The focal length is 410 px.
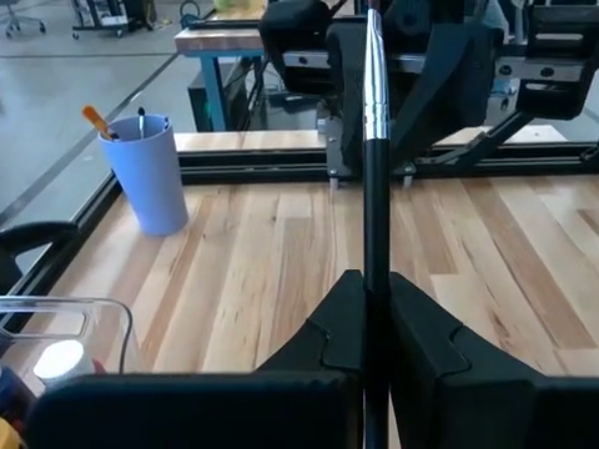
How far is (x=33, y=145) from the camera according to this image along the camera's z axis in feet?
9.474

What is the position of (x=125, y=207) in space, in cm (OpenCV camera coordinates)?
(-23.7, -2.3, 57.7)

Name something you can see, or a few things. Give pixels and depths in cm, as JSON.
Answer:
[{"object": "cup", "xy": [154, 176], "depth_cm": 47.1}, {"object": "thin dark paintbrush", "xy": [372, 150], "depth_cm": 9.0}]

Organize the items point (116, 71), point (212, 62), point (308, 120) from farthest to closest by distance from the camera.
1. point (116, 71)
2. point (308, 120)
3. point (212, 62)

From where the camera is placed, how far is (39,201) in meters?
2.296

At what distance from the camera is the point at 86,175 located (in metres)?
2.502

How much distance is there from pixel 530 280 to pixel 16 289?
53.0 centimetres

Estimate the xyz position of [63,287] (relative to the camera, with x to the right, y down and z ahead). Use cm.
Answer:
(-25.2, 6.8, 45.5)

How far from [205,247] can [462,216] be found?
1.072ft

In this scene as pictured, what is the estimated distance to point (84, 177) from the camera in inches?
97.46

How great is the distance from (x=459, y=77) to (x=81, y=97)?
13.181 ft

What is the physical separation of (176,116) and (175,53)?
1.931 m

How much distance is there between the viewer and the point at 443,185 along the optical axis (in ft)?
1.891

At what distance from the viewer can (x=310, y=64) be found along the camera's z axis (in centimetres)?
25.4

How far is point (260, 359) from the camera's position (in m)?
0.361

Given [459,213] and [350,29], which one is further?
[459,213]

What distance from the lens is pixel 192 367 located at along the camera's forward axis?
0.361 meters

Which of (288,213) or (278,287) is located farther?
(288,213)
